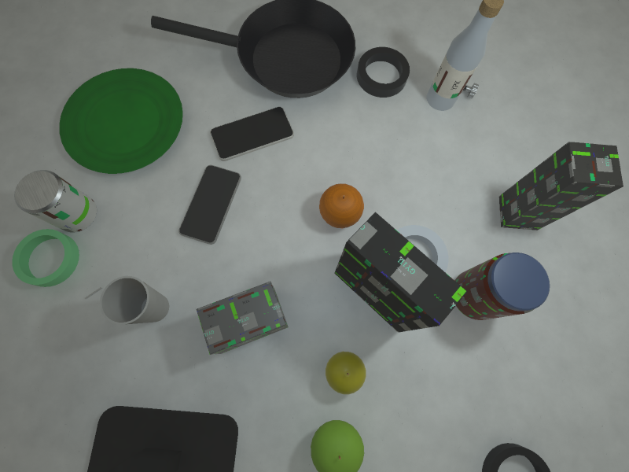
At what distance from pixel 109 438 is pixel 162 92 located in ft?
2.062

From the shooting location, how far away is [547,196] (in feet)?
1.871

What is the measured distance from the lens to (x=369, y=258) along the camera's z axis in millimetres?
468

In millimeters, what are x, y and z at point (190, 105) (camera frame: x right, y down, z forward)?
(-252, -265, 767)

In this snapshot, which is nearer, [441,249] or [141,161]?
[441,249]

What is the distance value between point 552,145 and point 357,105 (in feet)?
1.313

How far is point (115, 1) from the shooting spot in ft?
2.748

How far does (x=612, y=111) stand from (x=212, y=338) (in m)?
0.903

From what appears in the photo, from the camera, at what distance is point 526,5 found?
861 mm

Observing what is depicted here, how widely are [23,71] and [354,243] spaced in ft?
2.627

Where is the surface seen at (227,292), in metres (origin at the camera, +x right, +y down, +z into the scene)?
(-0.152, 0.099, 0.662)

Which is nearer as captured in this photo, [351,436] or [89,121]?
[351,436]

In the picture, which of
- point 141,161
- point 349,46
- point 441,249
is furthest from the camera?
point 349,46

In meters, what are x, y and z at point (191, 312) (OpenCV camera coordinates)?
(-0.212, 0.132, 0.650)

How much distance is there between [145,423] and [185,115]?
56.3cm

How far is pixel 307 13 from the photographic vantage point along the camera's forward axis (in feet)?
2.665

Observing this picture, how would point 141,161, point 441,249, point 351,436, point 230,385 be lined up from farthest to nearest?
point 141,161
point 441,249
point 230,385
point 351,436

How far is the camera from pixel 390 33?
83.0 cm

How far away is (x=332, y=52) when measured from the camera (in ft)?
2.647

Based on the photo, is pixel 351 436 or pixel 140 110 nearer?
pixel 351 436

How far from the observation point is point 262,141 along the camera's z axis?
0.738 metres

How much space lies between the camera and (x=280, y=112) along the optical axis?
0.758 metres

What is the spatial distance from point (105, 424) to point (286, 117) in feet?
2.029
